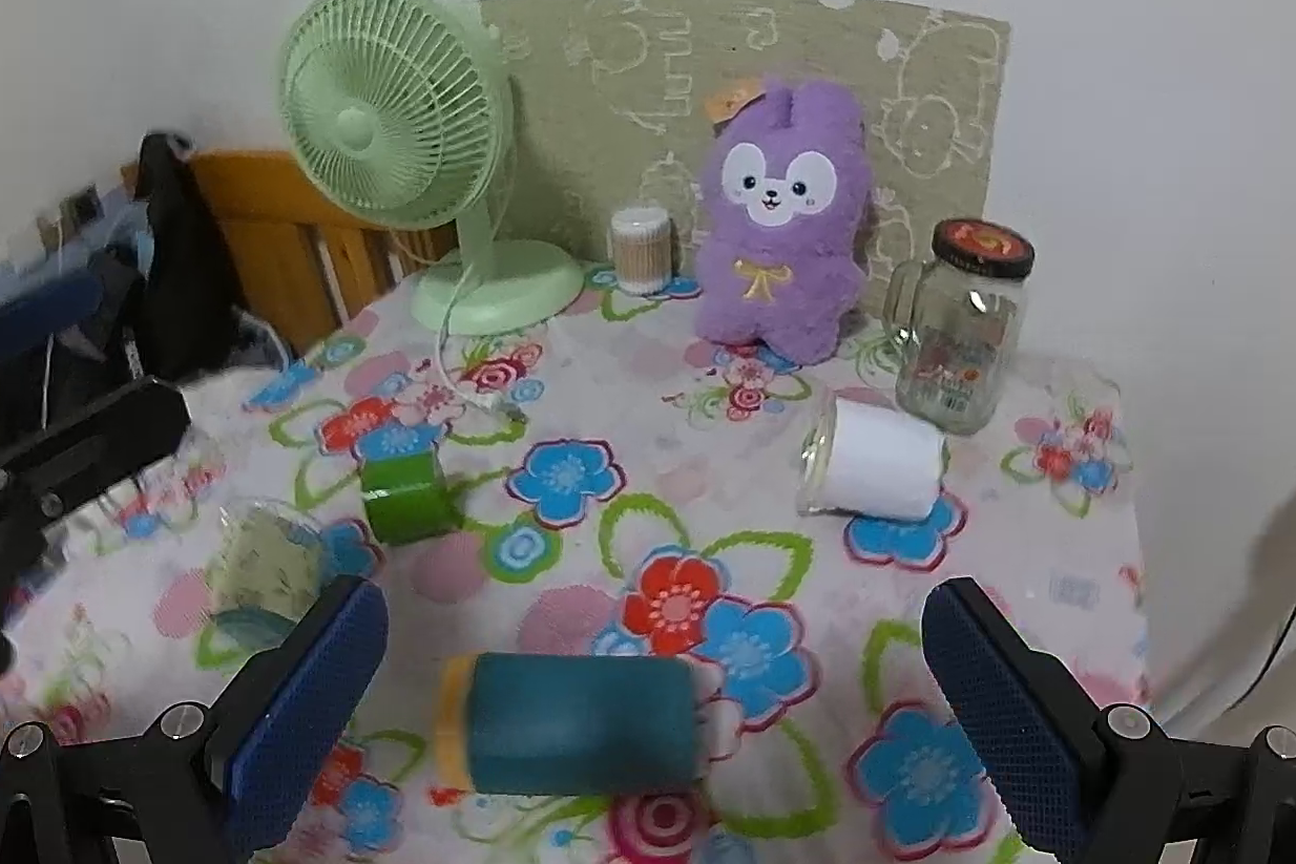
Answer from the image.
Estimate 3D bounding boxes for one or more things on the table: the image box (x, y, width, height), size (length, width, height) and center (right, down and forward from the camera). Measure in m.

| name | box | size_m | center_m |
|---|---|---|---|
| teal cylinder | [435, 653, 266, 143] | [0.107, 0.055, 0.058] | [-0.034, 0.136, 0.262] |
| white cylindrical container | [798, 393, 146, 129] | [0.081, 0.041, 0.067] | [0.131, 0.028, 0.367] |
| green tape roll | [360, 449, 100, 96] | [0.054, 0.032, 0.048] | [-0.145, 0.046, 0.380] |

